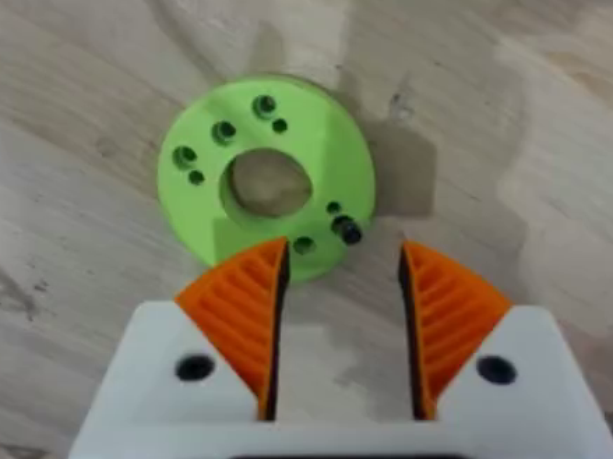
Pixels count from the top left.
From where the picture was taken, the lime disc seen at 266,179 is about 23 centimetres away.
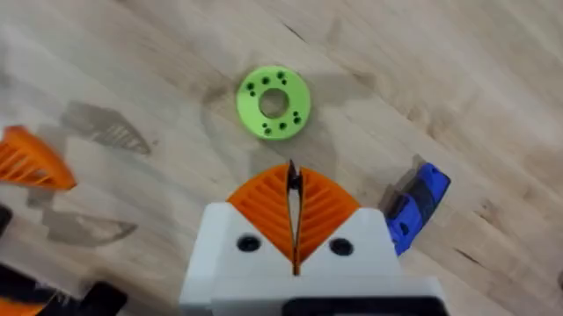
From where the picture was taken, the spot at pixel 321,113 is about 42 centimetres away.
